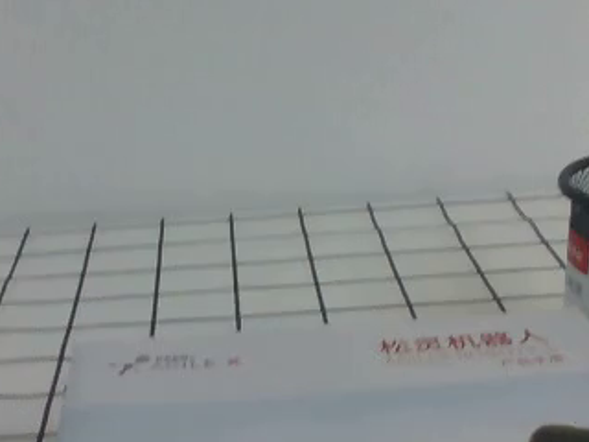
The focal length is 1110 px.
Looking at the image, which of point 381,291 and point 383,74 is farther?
point 383,74

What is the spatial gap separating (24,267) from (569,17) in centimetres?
39.5

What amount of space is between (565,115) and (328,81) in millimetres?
164

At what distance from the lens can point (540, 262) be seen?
2.217ft

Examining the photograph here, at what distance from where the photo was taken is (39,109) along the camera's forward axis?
0.77m

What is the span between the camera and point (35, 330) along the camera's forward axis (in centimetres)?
62.0

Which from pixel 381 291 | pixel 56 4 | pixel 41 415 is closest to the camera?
pixel 41 415

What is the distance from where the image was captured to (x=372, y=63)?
2.533 ft

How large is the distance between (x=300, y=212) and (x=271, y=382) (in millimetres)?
366

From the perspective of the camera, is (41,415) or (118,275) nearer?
(41,415)

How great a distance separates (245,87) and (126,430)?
1.365 feet

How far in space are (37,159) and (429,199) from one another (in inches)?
10.90

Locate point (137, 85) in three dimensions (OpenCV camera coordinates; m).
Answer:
(-0.108, -0.094, 0.766)

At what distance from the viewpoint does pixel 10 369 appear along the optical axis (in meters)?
0.58

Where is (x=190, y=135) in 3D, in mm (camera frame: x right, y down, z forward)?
(-73, -60, 781)

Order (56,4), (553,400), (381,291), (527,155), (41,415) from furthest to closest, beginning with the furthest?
1. (527,155)
2. (56,4)
3. (381,291)
4. (41,415)
5. (553,400)

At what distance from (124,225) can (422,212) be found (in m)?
0.21

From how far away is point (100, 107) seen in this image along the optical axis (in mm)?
770

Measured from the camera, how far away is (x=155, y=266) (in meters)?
0.71

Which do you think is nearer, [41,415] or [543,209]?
[41,415]

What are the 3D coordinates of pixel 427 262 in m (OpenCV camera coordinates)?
(0.081, 0.025, 0.689)

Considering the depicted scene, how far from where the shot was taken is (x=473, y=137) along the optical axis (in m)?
0.80

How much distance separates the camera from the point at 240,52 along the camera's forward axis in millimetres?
763
